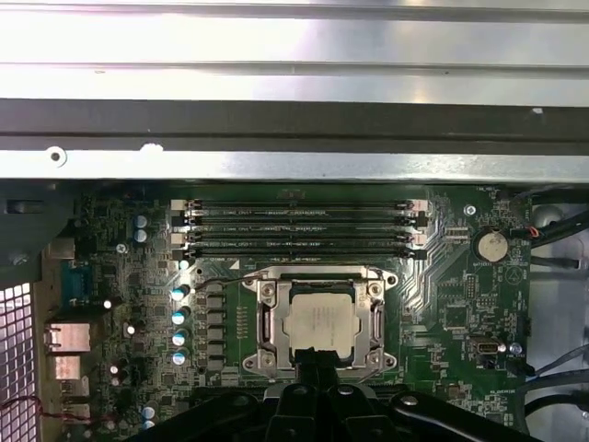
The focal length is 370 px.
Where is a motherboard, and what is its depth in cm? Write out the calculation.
Pixel: (197, 285)
Edge pixels: (59, 311), (526, 311)
Apparent size = 526 - 59 = 467 px
Actual size ≈ 31.0 cm
Depth = focal length * actual size / apparent size = 370 * 31.0 / 467 = 24.6 cm
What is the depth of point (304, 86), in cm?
26.2
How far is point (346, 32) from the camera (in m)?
0.261
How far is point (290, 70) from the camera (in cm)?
26.1
